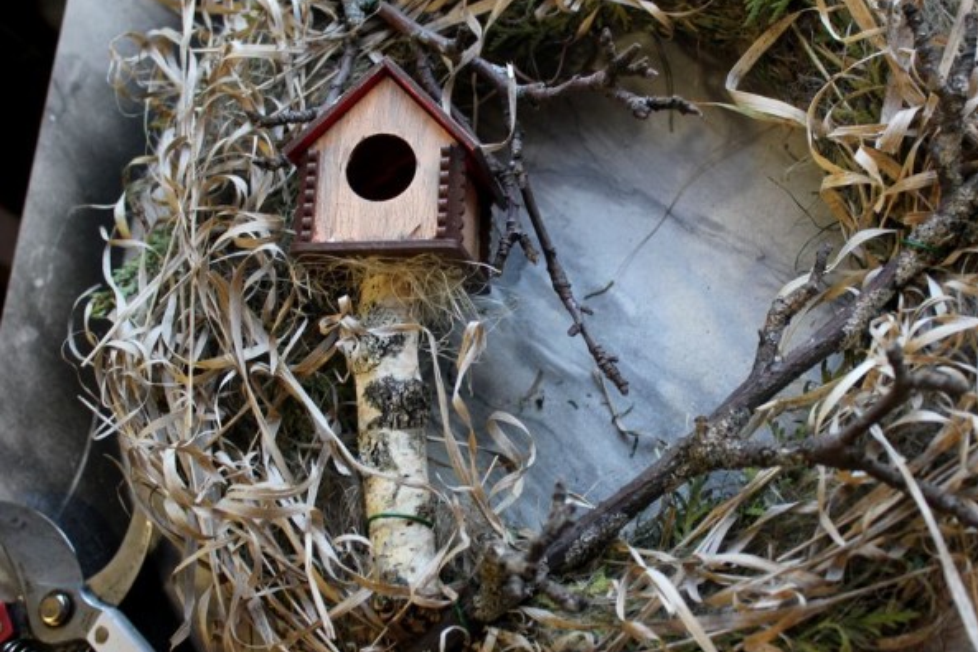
Distance of the birdhouse roof at x=363, y=89 relative to the spot at pixel x=337, y=392?
Answer:
4.7 in
Is distance camera to the wooden birdhouse smaller than 40 in?
Answer:
Yes
How far back from the lens is the bare twig at x=818, y=342?
Answer:
25.9 in
What is the depth value of the spot at pixel x=337, y=392?
Answer:
28.3 in
In this picture, how far from the camera is the birdhouse roof at x=363, y=89?
Answer:
26.9 in
